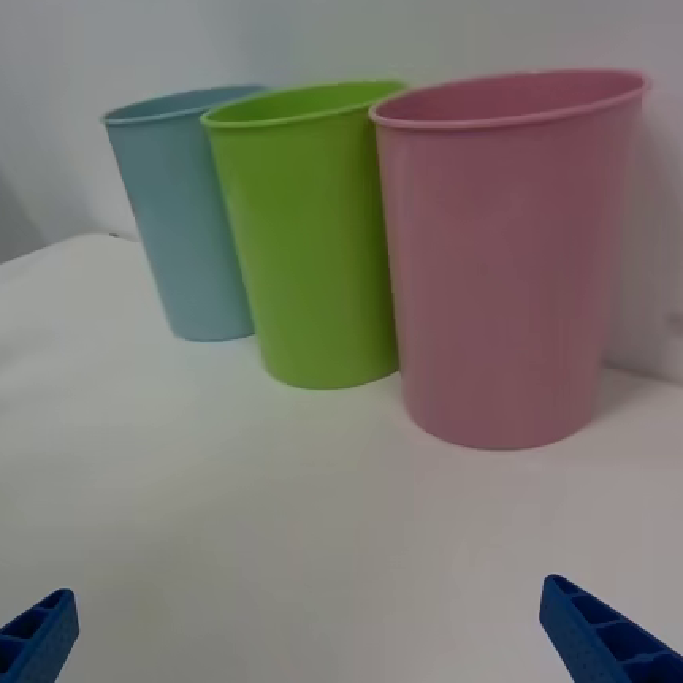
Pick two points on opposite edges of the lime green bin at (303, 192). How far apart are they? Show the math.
Actual size ≈ 26.6 cm
Edge pixels: (302, 87), (302, 385)
Size in pixels = 385 - 87 = 298 px
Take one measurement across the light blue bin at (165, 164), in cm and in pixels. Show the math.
Actual size ≈ 25.7 cm
Edge pixels: (183, 94), (183, 336)
Size in pixels = 336 - 94 = 242 px
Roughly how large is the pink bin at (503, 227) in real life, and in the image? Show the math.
Actual size ≈ 26.3 cm
Edge pixels: (507, 77), (548, 440)
Size in pixels = sqrt((548 - 507)^2 + (440 - 77)^2) = 365 px
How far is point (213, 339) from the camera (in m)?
0.657
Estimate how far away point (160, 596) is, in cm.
37.9
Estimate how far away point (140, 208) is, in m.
0.591
